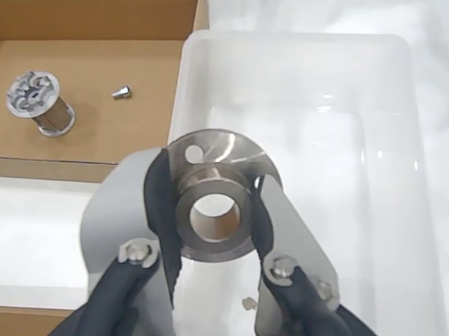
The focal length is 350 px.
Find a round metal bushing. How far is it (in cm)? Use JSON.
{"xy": [210, 161], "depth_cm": 13.7}
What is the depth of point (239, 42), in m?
0.34
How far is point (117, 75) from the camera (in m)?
0.43
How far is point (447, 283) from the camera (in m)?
0.30
